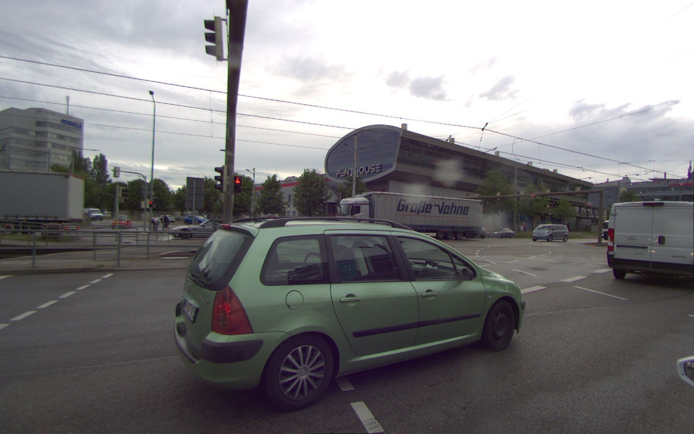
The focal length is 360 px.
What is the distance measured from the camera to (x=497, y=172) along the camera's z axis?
182 feet

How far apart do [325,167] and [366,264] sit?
70905 mm

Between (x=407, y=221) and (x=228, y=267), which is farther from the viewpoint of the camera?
(x=407, y=221)

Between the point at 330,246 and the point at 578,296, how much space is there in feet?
22.9

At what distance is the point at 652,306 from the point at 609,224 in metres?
3.69

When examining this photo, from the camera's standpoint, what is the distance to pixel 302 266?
10.7 ft

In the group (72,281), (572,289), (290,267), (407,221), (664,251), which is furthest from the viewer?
(407,221)

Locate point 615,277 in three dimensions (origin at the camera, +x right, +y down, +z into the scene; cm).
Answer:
(758, 158, 1016)

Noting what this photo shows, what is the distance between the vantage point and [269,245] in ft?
9.37

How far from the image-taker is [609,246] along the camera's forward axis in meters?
10.0

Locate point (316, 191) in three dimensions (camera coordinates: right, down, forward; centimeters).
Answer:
(-555, -452, 5904)

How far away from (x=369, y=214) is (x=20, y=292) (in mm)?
26137

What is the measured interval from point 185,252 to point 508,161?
8654cm

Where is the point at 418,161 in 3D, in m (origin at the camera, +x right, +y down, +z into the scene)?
(12.06, -9.78, 62.03)

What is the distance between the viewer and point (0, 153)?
1521 inches

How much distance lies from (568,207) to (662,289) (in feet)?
222

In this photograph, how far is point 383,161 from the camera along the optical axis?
60457 millimetres

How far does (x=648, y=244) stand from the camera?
9.36m

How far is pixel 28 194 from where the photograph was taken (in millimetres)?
23116

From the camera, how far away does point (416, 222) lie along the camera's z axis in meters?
34.0

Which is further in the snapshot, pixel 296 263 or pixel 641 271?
pixel 641 271

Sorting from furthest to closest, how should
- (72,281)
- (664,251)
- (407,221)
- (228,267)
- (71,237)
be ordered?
(407,221)
(71,237)
(664,251)
(72,281)
(228,267)

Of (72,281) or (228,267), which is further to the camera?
(72,281)
